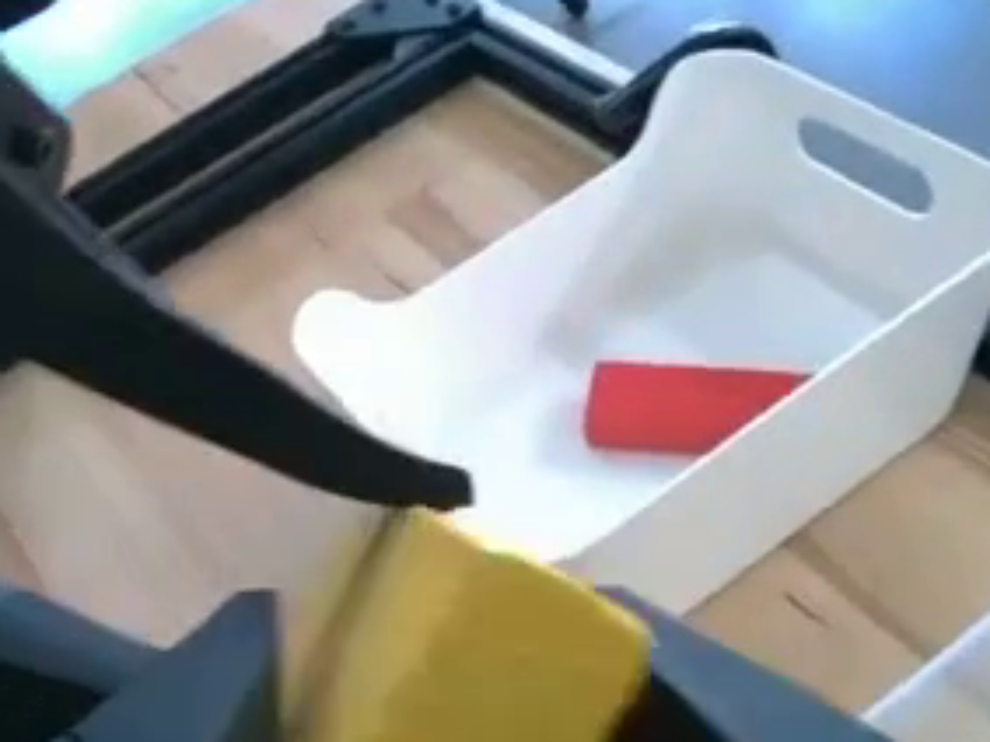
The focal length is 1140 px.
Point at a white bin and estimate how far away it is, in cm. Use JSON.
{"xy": [722, 257], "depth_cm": 43.9}
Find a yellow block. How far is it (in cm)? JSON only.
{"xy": [474, 666], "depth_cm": 8.0}
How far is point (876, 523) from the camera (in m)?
0.358
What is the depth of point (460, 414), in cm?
42.8
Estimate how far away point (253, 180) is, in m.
0.535
